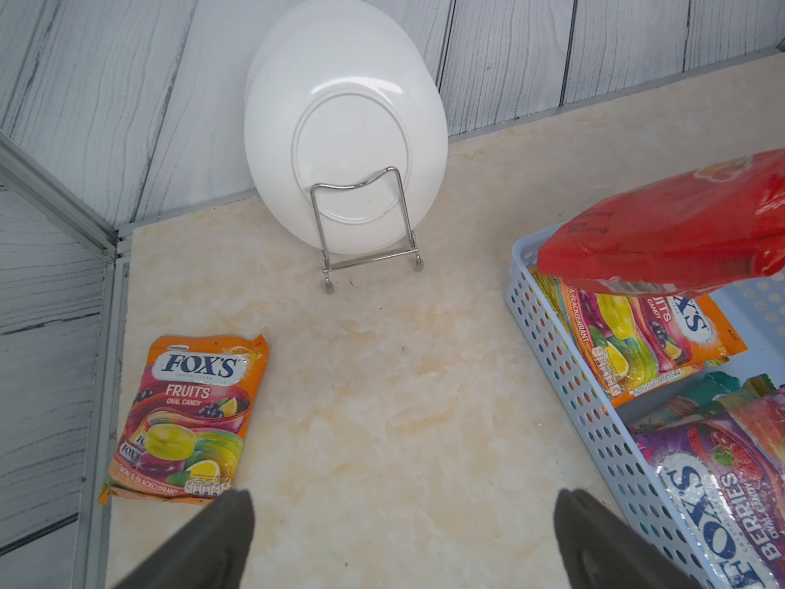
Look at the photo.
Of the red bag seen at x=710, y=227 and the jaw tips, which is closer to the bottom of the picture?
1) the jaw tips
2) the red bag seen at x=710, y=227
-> 1)
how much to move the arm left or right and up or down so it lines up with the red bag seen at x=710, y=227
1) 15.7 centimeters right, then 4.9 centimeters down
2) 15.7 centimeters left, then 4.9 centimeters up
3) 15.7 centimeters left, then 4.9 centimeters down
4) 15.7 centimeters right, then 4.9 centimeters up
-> 4)
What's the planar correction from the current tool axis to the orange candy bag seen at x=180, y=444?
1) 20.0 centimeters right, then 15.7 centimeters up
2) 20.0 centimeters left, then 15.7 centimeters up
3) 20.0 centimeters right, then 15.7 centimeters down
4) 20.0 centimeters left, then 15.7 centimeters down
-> 4)
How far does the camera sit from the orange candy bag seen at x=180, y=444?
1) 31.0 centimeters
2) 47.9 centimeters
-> 1)
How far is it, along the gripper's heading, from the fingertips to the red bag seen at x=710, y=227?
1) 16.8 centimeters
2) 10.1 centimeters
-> 2)
